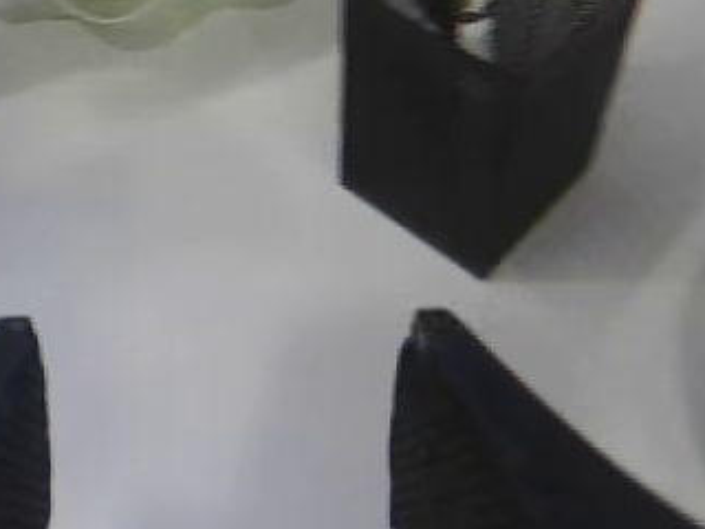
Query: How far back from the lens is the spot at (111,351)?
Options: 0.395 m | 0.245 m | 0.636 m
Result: 0.395 m
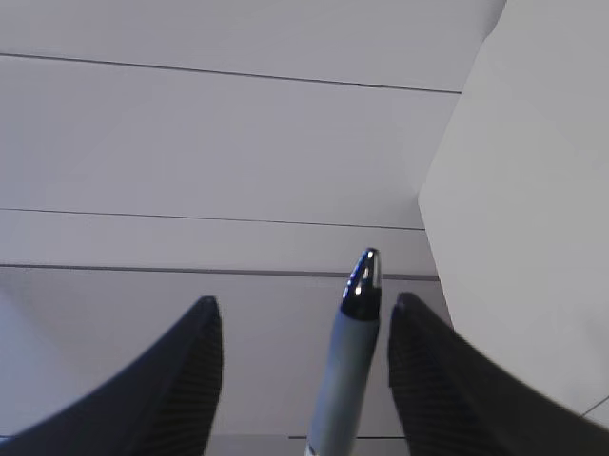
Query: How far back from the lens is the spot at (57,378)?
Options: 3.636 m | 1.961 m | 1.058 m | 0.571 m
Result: 1.058 m
